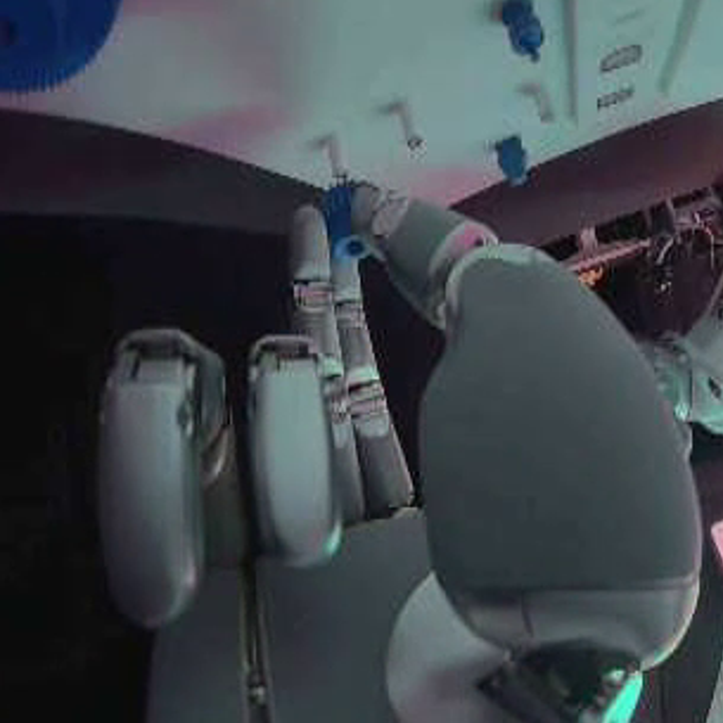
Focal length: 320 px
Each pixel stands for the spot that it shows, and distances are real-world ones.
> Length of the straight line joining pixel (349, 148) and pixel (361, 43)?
69mm
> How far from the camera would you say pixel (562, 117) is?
159mm
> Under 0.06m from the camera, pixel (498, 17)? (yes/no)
no
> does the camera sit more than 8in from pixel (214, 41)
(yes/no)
no
